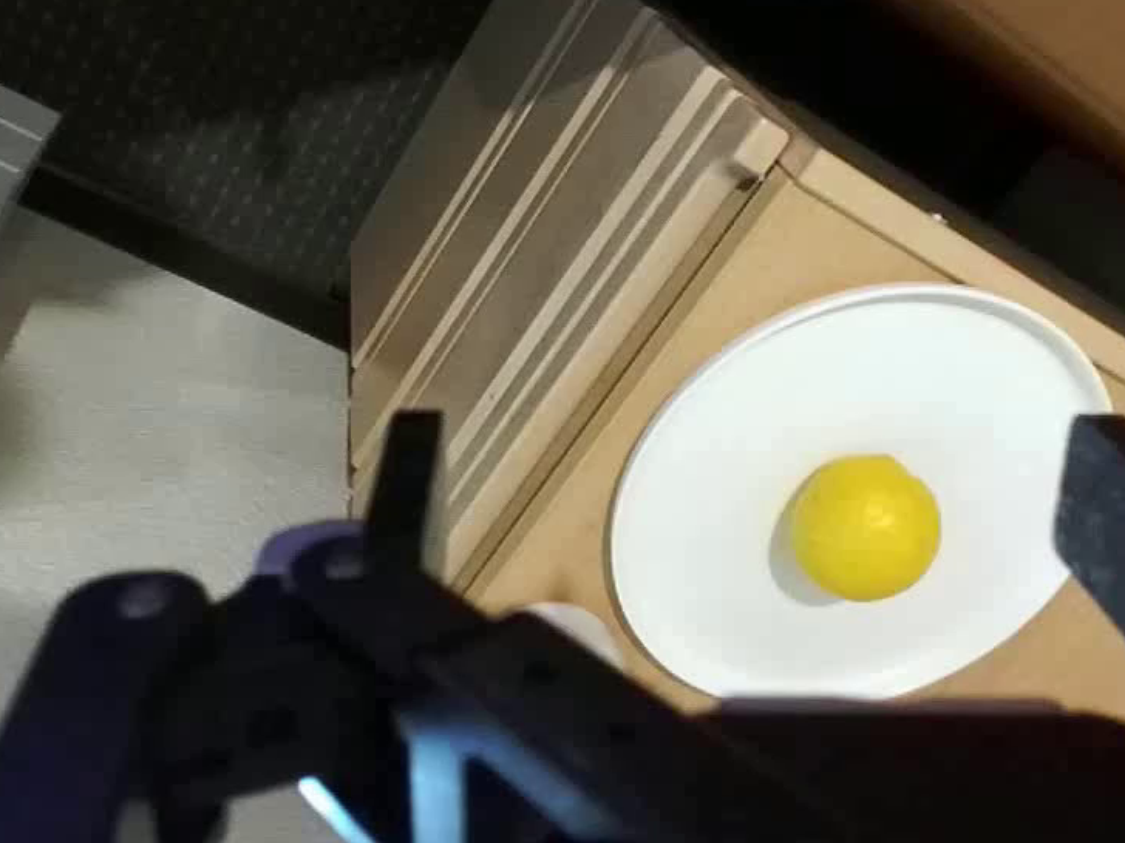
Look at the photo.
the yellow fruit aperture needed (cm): 8
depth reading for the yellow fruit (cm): 56
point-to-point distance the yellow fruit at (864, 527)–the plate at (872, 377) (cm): 7
